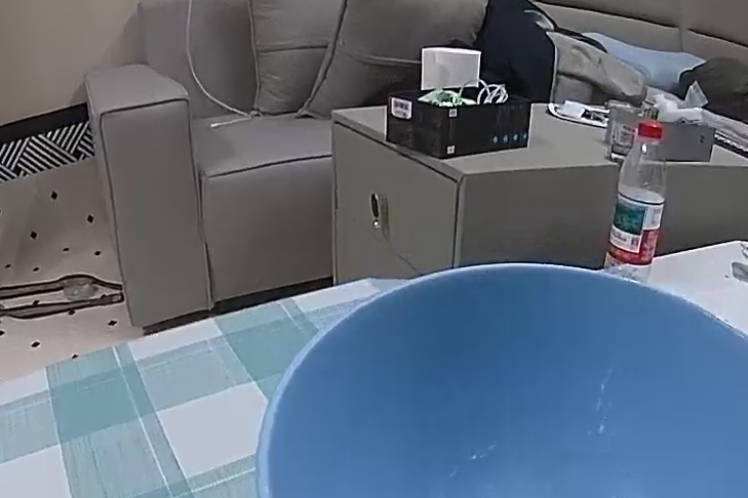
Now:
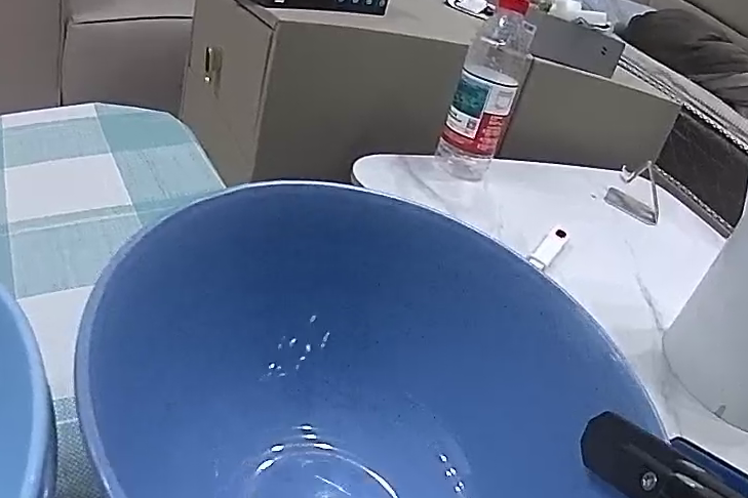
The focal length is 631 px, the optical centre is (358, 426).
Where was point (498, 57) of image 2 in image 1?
[647, 178]
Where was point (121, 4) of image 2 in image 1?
[244, 151]
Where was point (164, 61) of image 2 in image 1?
[308, 204]
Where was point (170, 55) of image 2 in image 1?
[314, 198]
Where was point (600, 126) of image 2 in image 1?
[710, 206]
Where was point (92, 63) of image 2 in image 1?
[234, 213]
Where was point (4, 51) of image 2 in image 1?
[146, 211]
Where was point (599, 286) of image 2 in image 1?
out of view
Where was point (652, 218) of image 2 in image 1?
out of view
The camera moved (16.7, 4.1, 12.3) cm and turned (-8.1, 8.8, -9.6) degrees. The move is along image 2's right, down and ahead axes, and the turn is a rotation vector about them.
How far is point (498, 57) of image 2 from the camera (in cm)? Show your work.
Match in image 1: (647, 178)
Lens distortion: too large to triangulate
Estimated depth: about 58.1 cm
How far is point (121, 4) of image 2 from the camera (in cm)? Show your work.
Match in image 1: (244, 151)
Lens distortion: too large to triangulate
Estimated depth: about 101.8 cm
